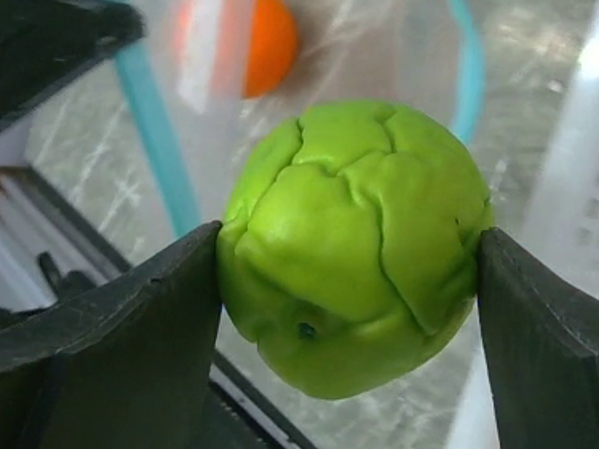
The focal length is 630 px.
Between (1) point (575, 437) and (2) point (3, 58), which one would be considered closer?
(1) point (575, 437)

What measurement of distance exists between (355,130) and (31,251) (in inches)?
23.32

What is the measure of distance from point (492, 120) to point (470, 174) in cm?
19.3

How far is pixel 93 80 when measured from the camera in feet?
1.949

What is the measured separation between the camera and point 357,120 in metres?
0.143

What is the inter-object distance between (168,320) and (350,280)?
0.035 meters

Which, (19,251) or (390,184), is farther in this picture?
(19,251)

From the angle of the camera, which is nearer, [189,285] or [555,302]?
[555,302]

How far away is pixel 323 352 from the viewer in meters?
0.136

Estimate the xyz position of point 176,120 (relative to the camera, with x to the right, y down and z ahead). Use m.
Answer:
(-0.047, -0.041, 0.247)

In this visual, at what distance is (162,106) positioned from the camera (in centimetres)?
24.3

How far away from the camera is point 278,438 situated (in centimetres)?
42.8

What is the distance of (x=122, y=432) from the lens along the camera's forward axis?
0.097 meters

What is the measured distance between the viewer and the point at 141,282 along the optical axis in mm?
111

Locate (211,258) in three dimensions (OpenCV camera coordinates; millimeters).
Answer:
(-19, 7, 141)

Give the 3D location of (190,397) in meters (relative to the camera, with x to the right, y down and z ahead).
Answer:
(-0.021, 0.033, 0.129)

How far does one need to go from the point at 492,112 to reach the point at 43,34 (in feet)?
0.695

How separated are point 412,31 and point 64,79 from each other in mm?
203

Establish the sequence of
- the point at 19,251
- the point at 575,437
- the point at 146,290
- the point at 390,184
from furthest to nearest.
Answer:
the point at 19,251, the point at 390,184, the point at 146,290, the point at 575,437

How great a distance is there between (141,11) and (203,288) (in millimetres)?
135

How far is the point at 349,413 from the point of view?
386mm

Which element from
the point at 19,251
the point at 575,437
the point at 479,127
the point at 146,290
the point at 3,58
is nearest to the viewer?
the point at 575,437

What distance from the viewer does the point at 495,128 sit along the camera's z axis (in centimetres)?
31.5
